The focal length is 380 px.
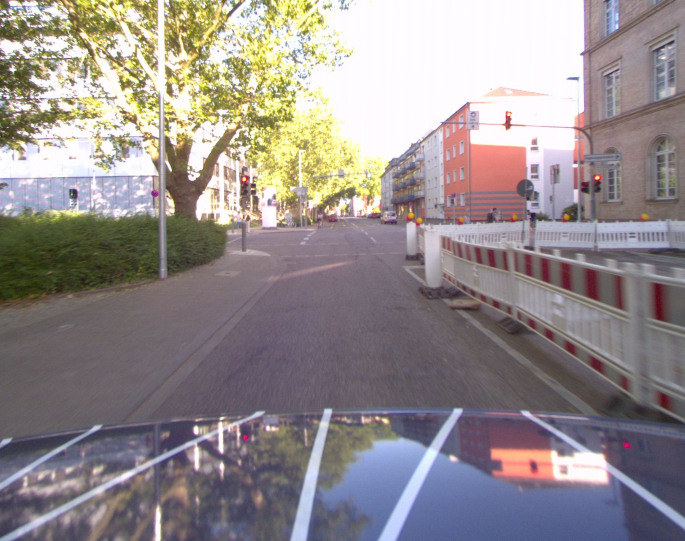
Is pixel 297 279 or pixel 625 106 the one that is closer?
pixel 297 279

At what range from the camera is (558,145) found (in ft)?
121

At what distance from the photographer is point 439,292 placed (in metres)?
7.22

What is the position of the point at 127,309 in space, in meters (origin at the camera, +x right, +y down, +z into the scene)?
(-3.84, 0.67, 6.85)

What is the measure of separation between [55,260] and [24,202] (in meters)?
37.7

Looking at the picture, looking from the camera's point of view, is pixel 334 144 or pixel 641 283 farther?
pixel 334 144

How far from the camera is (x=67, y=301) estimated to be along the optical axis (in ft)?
23.3

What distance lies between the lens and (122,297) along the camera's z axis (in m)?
7.80

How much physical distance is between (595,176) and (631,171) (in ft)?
7.89

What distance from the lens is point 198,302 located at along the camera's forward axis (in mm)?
7543

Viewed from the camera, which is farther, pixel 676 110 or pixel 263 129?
pixel 676 110

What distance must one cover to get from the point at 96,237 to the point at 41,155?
3663 cm

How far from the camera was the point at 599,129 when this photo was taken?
19896 millimetres

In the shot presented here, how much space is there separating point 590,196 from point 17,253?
24.5 meters

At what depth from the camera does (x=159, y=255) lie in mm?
8619

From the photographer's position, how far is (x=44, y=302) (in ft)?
22.3

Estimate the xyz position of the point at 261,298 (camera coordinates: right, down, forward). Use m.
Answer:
(-1.69, 0.53, 8.02)

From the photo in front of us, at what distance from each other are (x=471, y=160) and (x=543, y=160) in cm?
692

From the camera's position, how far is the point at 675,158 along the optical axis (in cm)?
1604

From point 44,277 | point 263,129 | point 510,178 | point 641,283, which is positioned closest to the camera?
point 44,277

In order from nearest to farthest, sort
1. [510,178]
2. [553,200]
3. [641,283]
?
[641,283]
[553,200]
[510,178]

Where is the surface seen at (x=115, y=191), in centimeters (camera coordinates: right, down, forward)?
(-2137, -747, 3456)

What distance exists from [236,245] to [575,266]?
49.6 ft
